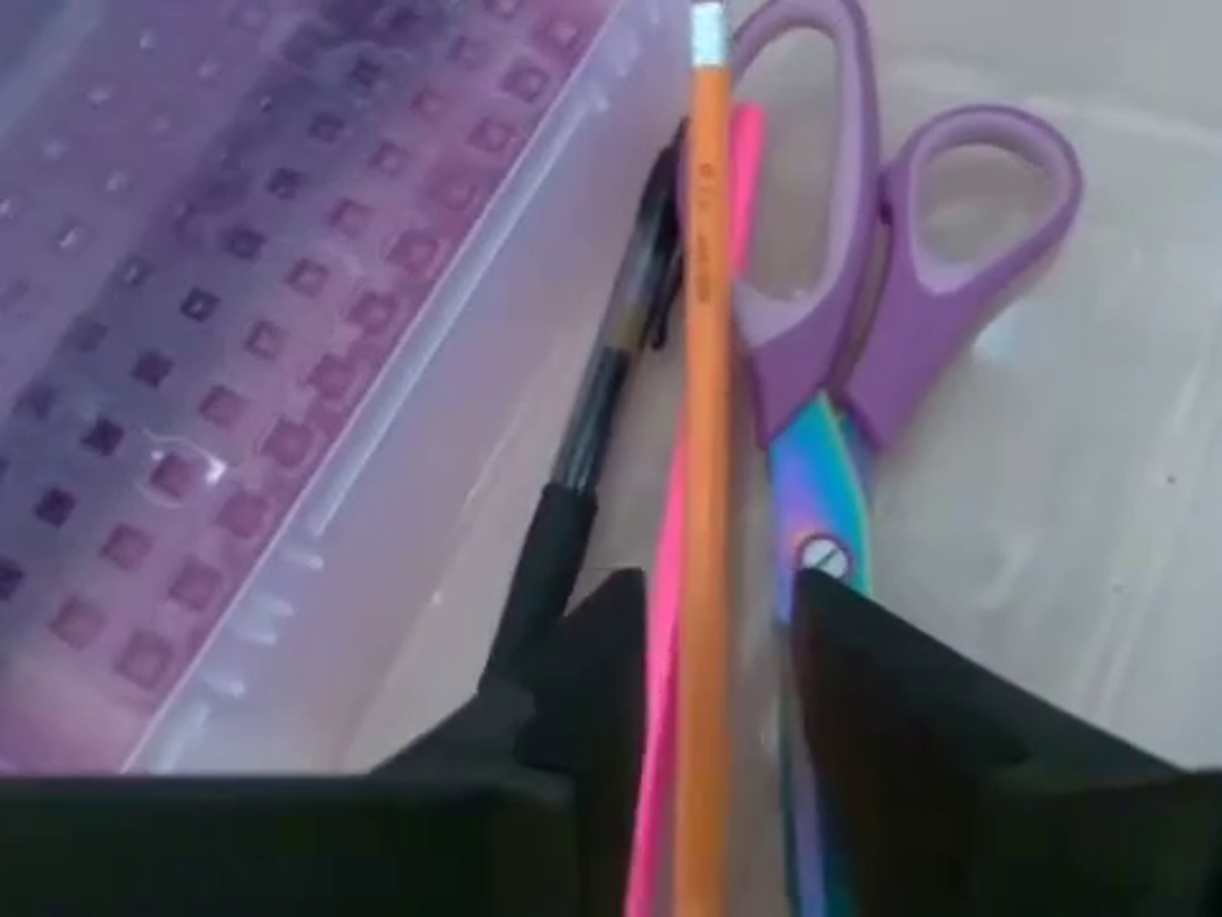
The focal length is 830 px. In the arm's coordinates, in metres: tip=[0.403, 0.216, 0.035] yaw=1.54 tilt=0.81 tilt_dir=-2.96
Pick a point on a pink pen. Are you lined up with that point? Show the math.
Pink pen: pixel (665, 666)
Going straight down, the gripper lands at: (747, 652)
Error right in the picture ≈ -0.014 m
Error up in the picture ≈ -0.001 m
Picture right, in the arm's axes = (cos(yaw), sin(yaw)) = (cos(1.54), sin(1.54)) = (0.031, 1.000)
Picture up, in the arm's axes = (-sin(yaw), cos(yaw)) = (-1.000, 0.031)
Move = error right · picture right + error up · picture up = -0.014 · (0.031, 1.000) + (-0.001) · (-1.000, 0.031) = (0.001, -0.014) m
Target = tip + move = (0.403, 0.216) + (0.001, -0.014) = (0.404, 0.202) m
Distance to move = √(0.001² + (-0.014)²) = 0.014 m
Lined up (within 0.02 m)? 0.014 < 0.02, so yes
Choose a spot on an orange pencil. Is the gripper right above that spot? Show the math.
Orange pencil: pixel (706, 383)
Going straight down, the gripper lands at: (747, 652)
Error right in the picture ≈ -0.003 m
Error up in the picture ≈ 0.042 m
Picture right, in the arm's axes = (cos(yaw), sin(yaw)) = (cos(1.54), sin(1.54)) = (0.031, 1.000)
Picture up, in the arm's axes = (-sin(yaw), cos(yaw)) = (-1.000, 0.031)
Move = error right · picture right + error up · picture up = -0.003 · (0.031, 1.000) + 0.042 · (-1.000, 0.031) = (-0.042, -0.002) m
Target = tip + move = (0.403, 0.216) + (-0.042, -0.002) = (0.361, 0.214) m
Distance to move = √((-0.042)² + (-0.002)²) = 0.042 m
Lined up (within 0.02 m)? 0.042 ≥ 0.02, so no
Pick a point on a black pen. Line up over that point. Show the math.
Black pen: pixel (604, 383)
Going straight down, the gripper lands at: (747, 652)
Error right in the picture ≈ -0.025 m
Error up in the picture ≈ 0.052 m
Picture right, in the arm's axes = (cos(yaw), sin(yaw)) = (cos(1.54), sin(1.54)) = (0.031, 1.000)
Picture up, in the arm's axes = (-sin(yaw), cos(yaw)) = (-1.000, 0.031)
Move = error right · picture right + error up · picture up = -0.025 · (0.031, 1.000) + 0.052 · (-1.000, 0.031) = (-0.053, -0.023) m
Target = tip + move = (0.403, 0.216) + (-0.053, -0.023) = (0.350, 0.193) m
Distance to move = √((-0.053)² + (-0.023)²) = 0.058 m
Already lined up (within 0.02 m)? 0.058 ≥ 0.02, so no
